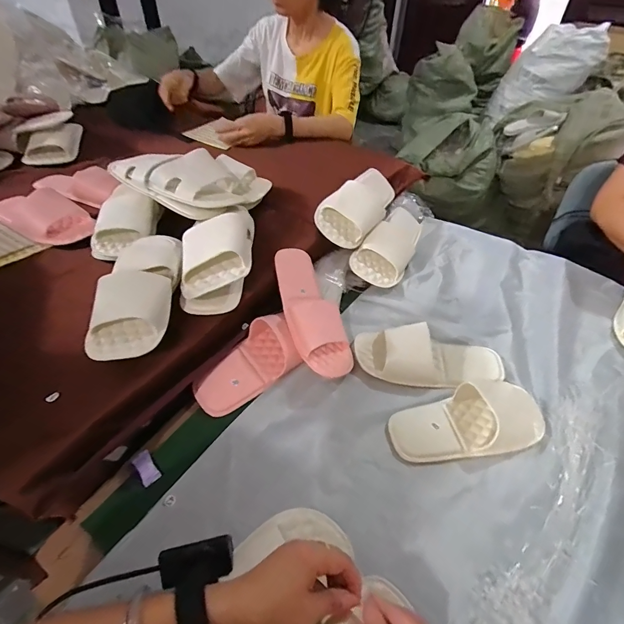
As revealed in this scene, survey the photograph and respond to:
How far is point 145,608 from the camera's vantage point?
315mm

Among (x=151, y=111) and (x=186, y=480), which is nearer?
(x=186, y=480)

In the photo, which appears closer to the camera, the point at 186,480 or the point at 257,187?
the point at 186,480

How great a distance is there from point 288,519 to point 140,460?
0.698 ft

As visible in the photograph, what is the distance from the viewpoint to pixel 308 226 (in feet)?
2.332

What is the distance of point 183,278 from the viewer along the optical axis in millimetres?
529

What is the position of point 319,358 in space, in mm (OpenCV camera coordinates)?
(11, 71, 561)

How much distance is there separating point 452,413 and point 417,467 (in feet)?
0.330

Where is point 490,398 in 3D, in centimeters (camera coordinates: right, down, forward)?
(26.8, 13.0, 54.9)

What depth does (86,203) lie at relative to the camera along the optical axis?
750 millimetres

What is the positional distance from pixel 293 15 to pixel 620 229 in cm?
97.1

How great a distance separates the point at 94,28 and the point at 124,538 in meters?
1.846

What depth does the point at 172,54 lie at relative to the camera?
5.390ft

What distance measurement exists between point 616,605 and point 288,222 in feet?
2.289

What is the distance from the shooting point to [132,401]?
461 mm

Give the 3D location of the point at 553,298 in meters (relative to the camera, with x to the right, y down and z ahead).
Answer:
(0.474, -0.027, 0.718)

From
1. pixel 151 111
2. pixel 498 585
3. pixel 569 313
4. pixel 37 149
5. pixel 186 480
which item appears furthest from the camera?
pixel 151 111

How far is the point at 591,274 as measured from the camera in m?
0.804

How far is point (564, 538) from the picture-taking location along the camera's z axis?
0.423m

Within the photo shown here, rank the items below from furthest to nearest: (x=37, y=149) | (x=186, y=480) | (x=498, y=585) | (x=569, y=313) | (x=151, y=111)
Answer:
(x=151, y=111)
(x=37, y=149)
(x=569, y=313)
(x=186, y=480)
(x=498, y=585)

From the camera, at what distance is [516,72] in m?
2.126

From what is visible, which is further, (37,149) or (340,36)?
(340,36)

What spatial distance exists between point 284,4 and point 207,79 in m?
0.280
